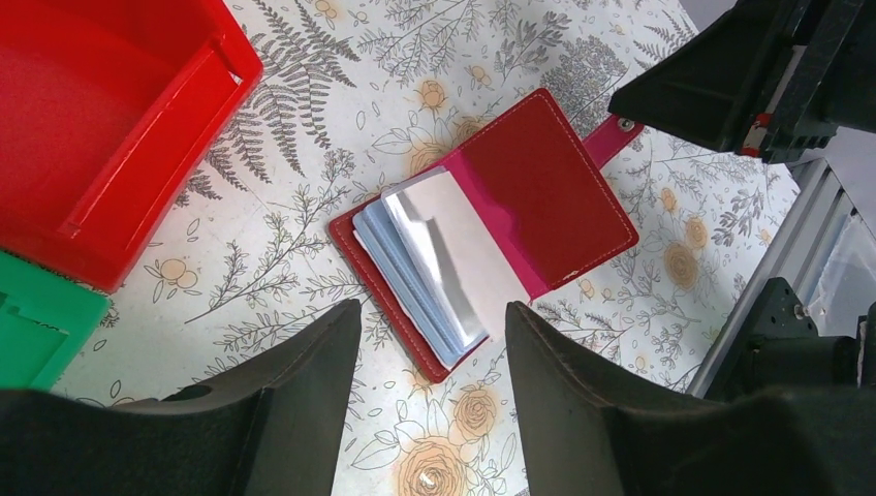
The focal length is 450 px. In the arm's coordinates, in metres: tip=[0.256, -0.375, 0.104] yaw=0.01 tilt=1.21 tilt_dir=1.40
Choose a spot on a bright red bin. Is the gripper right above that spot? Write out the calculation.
Bright red bin: at (129, 72)
Where the gripper would land: (354, 336)
Gap right in the image ≈ -0.118 m
Gap up in the image ≈ 0.115 m
Image right, in the arm's axes = (cos(yaw), sin(yaw)) = (cos(0.01), sin(0.01)) = (1.000, 0.010)
Image up, in the arm's axes = (-sin(yaw), cos(yaw)) = (-0.010, 1.000)
Move = gap right × image right + gap up × image up = -0.118 × (1.000, 0.010) + 0.115 × (-0.010, 1.000) = (-0.119, 0.114) m
Goal = tip + move = (0.256, -0.375) + (-0.119, 0.114) = (0.137, -0.261) m
Length of the move = √((-0.119)² + 0.114²) = 0.165 m
Lined up (within 0.02 m)? 0.165 ≥ 0.02, so no
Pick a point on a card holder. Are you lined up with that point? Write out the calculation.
Card holder: at (524, 169)
Where the gripper would land: (354, 336)
Gap right in the image ≈ 0.078 m
Gap up in the image ≈ 0.092 m
Image right, in the arm's axes = (cos(yaw), sin(yaw)) = (cos(0.01), sin(0.01)) = (1.000, 0.010)
Image up, in the arm's axes = (-sin(yaw), cos(yaw)) = (-0.010, 1.000)
Move = gap right × image right + gap up × image up = 0.078 × (1.000, 0.010) + 0.092 × (-0.010, 1.000) = (0.077, 0.093) m
Goal = tip + move = (0.256, -0.375) + (0.077, 0.093) = (0.333, -0.282) m
Length of the move = √(0.077² + 0.093²) = 0.121 m
Lined up (within 0.02 m)? 0.121 ≥ 0.02, so no
